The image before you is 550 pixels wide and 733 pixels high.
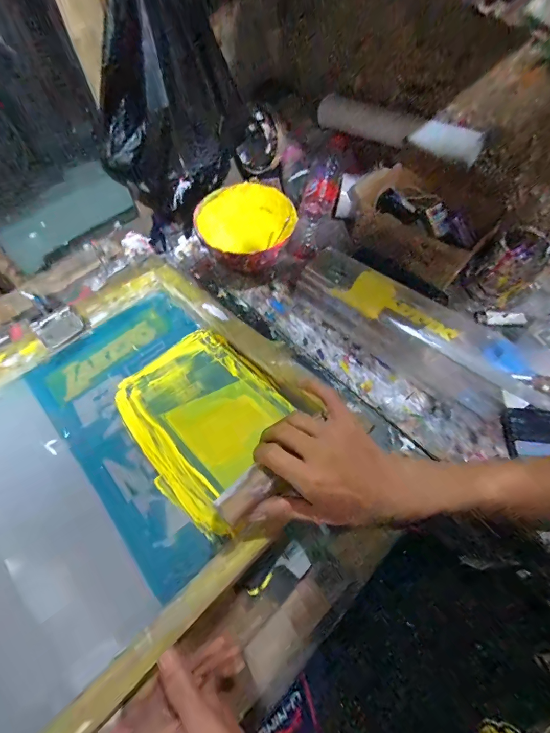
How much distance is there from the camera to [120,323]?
56.9 cm

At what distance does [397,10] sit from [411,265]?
1.215 ft

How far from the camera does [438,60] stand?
519 millimetres

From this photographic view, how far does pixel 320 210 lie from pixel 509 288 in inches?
13.93

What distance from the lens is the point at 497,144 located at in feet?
1.783

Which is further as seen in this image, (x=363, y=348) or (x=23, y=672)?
(x=363, y=348)

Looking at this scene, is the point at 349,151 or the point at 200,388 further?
the point at 349,151

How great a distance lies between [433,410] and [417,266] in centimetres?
25.7

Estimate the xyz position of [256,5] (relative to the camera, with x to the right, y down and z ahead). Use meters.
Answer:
(-0.031, -0.614, 0.572)

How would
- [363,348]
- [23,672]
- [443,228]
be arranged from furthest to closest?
[443,228]
[363,348]
[23,672]

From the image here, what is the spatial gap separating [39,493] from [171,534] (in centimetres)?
23.6

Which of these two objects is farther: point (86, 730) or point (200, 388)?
point (200, 388)

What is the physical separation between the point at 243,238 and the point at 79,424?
43.9cm

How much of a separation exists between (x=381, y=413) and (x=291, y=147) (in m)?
0.581

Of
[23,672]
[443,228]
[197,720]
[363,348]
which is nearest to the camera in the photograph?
[197,720]

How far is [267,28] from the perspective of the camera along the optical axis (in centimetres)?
59.3

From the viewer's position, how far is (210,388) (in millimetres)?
475

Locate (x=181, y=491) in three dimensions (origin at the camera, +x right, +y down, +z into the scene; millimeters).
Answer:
(-111, 149, 399)

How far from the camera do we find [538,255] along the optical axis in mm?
545

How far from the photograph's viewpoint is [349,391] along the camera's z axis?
515 millimetres

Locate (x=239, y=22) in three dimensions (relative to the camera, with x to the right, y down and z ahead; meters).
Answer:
(-0.062, -0.604, 0.591)

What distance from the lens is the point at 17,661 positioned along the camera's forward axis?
0.358 meters

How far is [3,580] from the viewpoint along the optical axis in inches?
15.82
